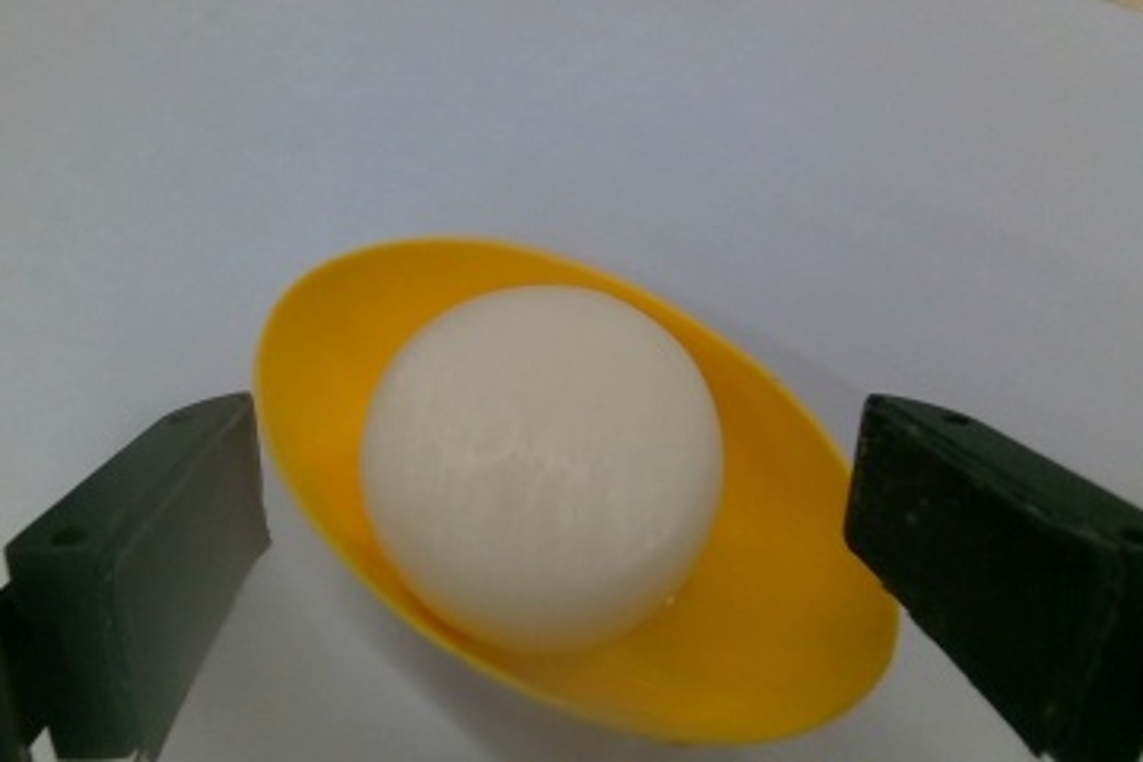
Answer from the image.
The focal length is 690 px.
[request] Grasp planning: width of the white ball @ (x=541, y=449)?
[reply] 63 millimeters
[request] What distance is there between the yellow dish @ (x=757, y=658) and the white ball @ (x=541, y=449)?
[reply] 53 millimeters
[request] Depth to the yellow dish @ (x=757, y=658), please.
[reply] 120 millimeters
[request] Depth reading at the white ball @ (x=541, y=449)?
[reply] 116 millimeters
